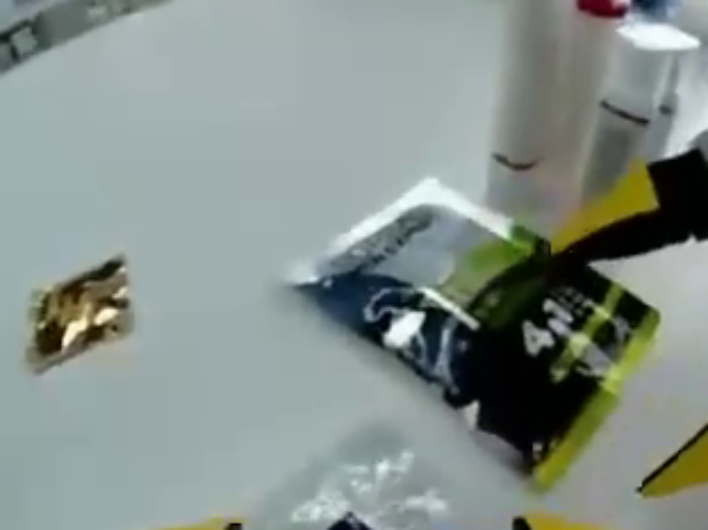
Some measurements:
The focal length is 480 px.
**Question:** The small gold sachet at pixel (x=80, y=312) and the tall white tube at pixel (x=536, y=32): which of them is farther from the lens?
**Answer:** the small gold sachet

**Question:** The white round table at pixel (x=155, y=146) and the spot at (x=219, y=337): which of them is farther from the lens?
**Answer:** the white round table at pixel (x=155, y=146)

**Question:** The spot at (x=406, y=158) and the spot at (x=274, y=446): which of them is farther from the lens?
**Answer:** the spot at (x=406, y=158)

